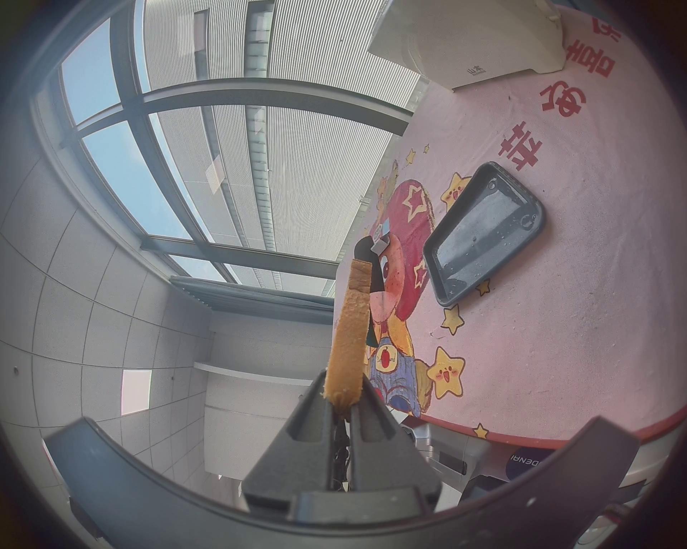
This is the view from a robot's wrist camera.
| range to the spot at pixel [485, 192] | 0.167 metres |
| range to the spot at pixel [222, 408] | 2.800 metres |
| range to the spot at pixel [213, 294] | 2.244 metres |
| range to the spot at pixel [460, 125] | 0.203 metres |
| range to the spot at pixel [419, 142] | 0.321 metres |
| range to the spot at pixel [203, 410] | 2.642 metres |
